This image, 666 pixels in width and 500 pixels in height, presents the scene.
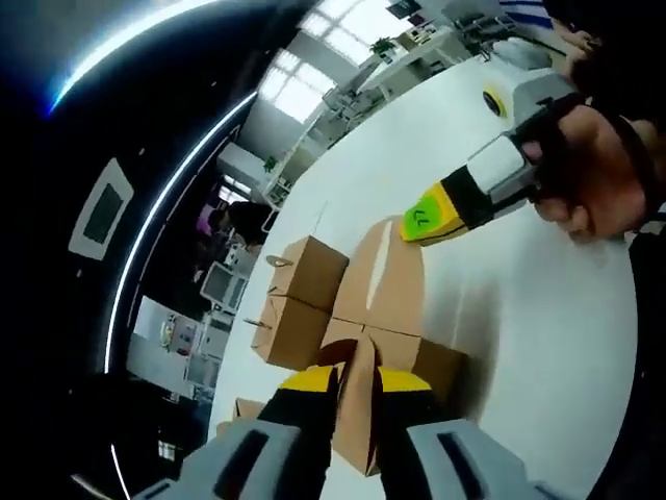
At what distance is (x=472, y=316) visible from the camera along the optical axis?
0.170 m

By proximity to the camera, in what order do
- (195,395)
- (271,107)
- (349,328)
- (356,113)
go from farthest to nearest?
(271,107) > (356,113) > (195,395) > (349,328)

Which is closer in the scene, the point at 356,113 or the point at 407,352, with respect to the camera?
the point at 407,352

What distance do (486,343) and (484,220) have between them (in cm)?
10.3

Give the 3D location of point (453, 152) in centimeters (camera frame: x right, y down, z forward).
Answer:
(15.8, -17.5, 27.4)

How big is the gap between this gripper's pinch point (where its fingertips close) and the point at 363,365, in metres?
0.017

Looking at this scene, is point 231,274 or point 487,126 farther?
point 231,274

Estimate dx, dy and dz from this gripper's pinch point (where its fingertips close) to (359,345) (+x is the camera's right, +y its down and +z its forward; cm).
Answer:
(0.9, 0.1, 1.7)

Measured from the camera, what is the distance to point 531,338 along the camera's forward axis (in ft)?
0.392

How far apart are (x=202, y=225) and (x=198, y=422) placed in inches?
152.52

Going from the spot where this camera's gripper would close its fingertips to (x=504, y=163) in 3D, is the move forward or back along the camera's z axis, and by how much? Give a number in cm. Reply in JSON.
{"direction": "back", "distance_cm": 4.5}

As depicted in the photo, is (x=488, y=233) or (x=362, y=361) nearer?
(x=362, y=361)

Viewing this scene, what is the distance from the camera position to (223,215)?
2023 millimetres

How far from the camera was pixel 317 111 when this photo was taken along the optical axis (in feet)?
13.226

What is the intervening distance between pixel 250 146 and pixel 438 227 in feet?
22.286

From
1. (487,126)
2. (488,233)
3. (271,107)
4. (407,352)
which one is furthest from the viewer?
(271,107)

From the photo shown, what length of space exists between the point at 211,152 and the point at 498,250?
591.5 centimetres

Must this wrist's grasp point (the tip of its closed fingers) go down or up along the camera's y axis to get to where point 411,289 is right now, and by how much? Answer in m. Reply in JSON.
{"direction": "up", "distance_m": 0.037}

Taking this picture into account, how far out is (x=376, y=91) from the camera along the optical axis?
323.8 centimetres

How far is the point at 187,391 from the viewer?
126.36 inches

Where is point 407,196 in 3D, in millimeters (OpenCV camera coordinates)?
(90, -111, 319)

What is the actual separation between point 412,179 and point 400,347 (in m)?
0.289

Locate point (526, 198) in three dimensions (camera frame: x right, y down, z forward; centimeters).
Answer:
(11.7, -4.6, 10.5)

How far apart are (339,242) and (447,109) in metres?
0.363

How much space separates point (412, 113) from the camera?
442 millimetres

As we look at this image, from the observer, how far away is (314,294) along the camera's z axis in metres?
0.312

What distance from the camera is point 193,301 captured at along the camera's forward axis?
386.1cm
